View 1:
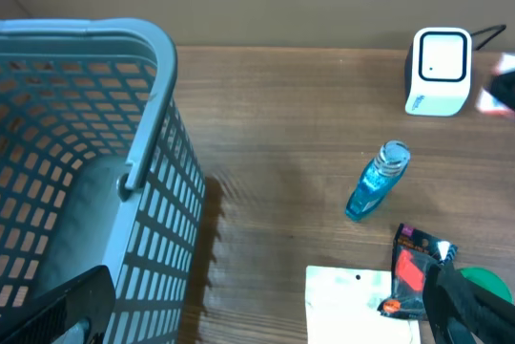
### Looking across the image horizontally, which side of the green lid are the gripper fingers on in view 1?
left

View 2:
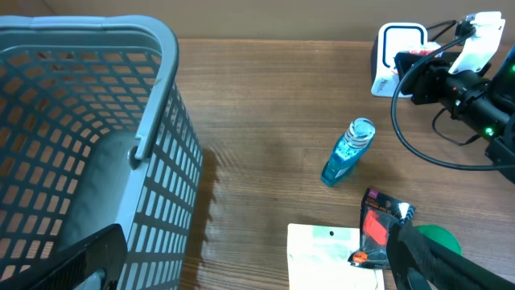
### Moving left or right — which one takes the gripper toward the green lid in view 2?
right

